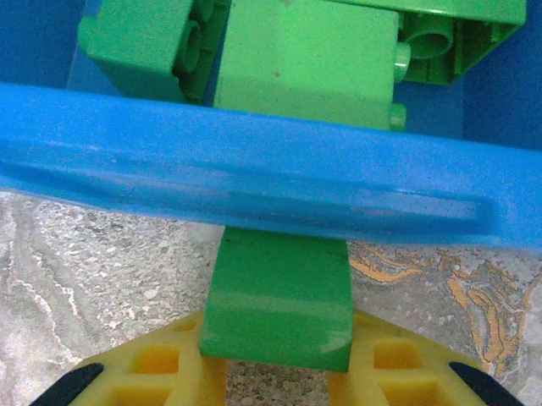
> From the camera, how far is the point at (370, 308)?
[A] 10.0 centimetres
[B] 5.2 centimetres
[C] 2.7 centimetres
[A] 10.0 centimetres
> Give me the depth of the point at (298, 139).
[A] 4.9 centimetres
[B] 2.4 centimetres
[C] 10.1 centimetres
[A] 4.9 centimetres
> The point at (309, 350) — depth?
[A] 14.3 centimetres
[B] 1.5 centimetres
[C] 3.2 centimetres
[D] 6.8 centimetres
[D] 6.8 centimetres
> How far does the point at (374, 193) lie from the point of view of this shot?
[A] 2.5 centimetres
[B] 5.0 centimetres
[B] 5.0 centimetres
